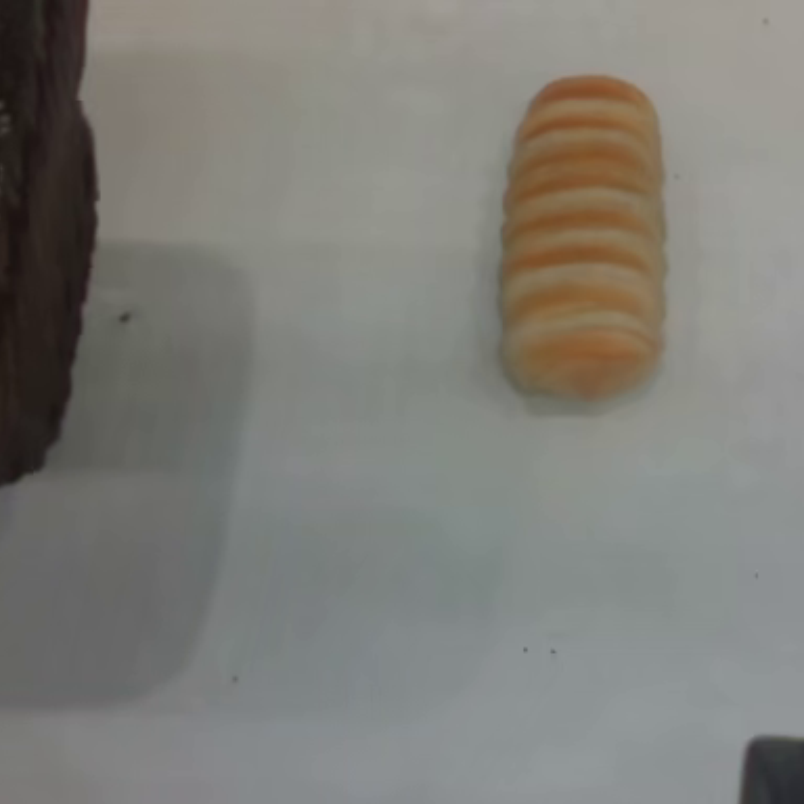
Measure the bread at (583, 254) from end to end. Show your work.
Real span ≈ 12.8 cm
Opposite edges: (583, 76), (583, 400)
Span in the image = 400 - 76 = 324 px
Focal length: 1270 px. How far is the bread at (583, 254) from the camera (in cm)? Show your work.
Depth = focal length × real span / span in the image = 1270 × 12.8 / 324 = 50.2 cm
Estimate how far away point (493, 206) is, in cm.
55.4
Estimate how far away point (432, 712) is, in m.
0.45
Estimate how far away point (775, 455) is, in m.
0.48
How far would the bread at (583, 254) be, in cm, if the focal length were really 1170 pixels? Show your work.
Depth = focal length × real span / span in the image = 1170 × 12.8 / 324 = 46.2 cm
